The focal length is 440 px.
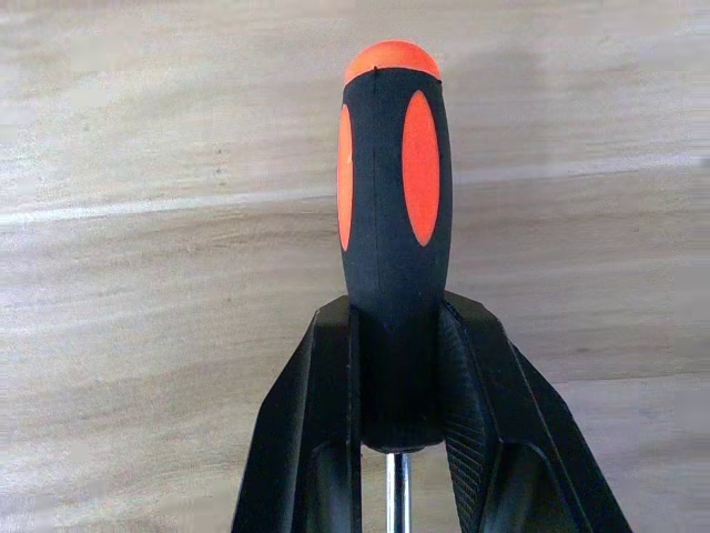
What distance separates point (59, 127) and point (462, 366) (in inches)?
5.43

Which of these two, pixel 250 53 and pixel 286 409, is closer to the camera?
pixel 286 409

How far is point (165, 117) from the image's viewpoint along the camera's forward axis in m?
0.131

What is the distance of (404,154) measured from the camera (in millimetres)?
84

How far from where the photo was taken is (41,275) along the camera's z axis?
12.5 centimetres

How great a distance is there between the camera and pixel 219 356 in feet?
0.395

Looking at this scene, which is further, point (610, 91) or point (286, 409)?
point (610, 91)

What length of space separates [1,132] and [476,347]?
153 mm

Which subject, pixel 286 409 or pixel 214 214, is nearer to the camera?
pixel 286 409

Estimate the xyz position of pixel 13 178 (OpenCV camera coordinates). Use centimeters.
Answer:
(-10.3, -2.7, 13.1)

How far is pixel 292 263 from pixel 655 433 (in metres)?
0.108

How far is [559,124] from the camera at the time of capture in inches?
5.07

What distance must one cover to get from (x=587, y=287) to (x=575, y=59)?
6.9cm

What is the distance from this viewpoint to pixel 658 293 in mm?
121

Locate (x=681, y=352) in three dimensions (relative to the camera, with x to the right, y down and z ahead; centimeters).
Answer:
(9.0, 2.3, 11.8)

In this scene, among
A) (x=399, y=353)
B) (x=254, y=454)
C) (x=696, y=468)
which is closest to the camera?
(x=254, y=454)

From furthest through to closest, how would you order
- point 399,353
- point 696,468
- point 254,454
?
point 696,468 > point 399,353 > point 254,454

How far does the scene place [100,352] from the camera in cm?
12.1

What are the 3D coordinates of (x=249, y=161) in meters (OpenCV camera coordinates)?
(-0.031, -0.032, 0.129)

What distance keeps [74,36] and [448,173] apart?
5.02 inches

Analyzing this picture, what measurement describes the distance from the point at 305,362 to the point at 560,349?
80 mm

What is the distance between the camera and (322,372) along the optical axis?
0.068 meters

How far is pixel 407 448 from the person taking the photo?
83 millimetres
